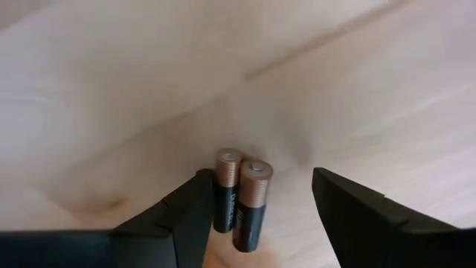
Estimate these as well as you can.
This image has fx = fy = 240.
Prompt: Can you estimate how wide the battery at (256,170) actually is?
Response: Close to 1.2 centimeters.

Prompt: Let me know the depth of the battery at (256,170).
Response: 9.6 centimeters from the camera.

